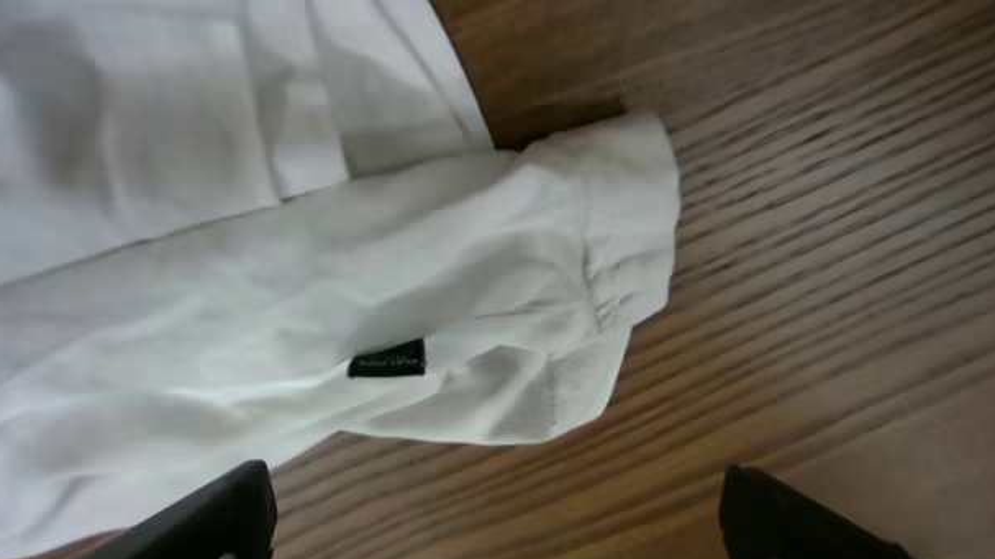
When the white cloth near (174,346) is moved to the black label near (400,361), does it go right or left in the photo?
Right
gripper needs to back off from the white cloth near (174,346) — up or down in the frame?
Down
